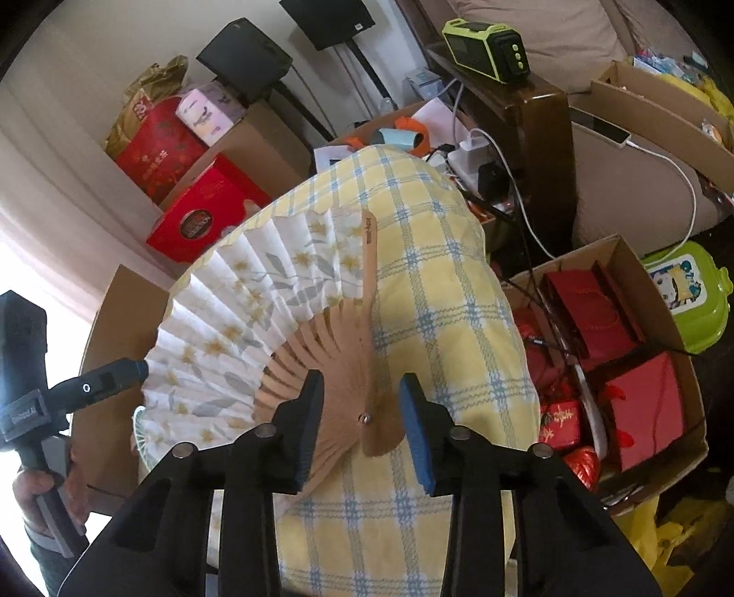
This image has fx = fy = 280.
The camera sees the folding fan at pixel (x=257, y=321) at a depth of 6.6 in.
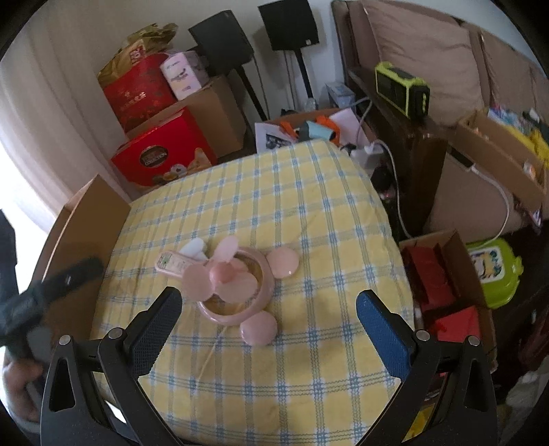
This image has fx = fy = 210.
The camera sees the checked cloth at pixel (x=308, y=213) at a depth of 9.4 in.
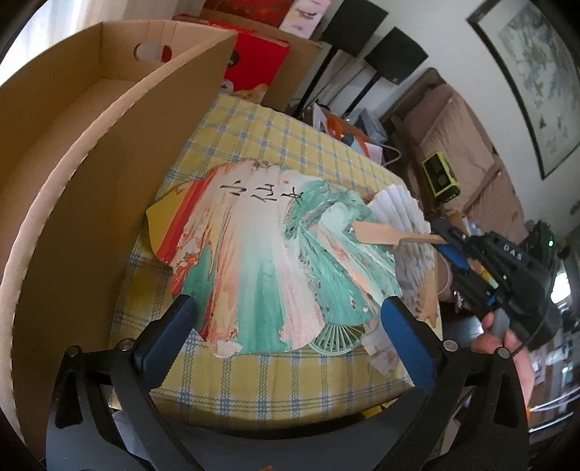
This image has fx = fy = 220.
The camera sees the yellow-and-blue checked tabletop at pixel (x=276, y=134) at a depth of 11.5 in.
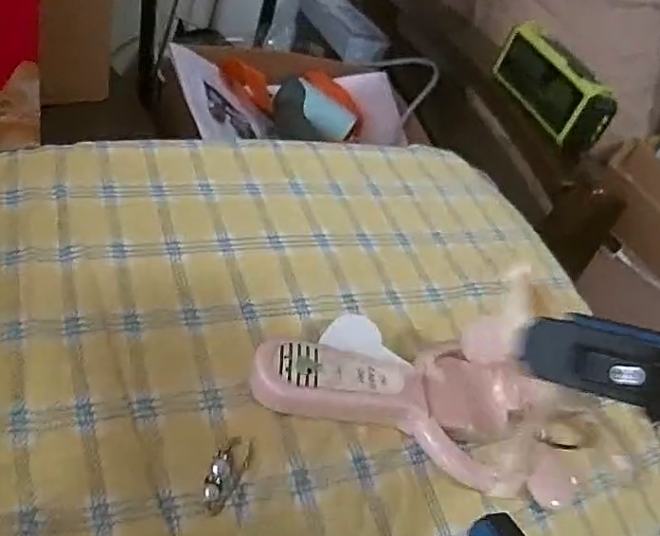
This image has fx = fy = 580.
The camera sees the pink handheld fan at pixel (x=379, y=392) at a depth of 10.2 in.
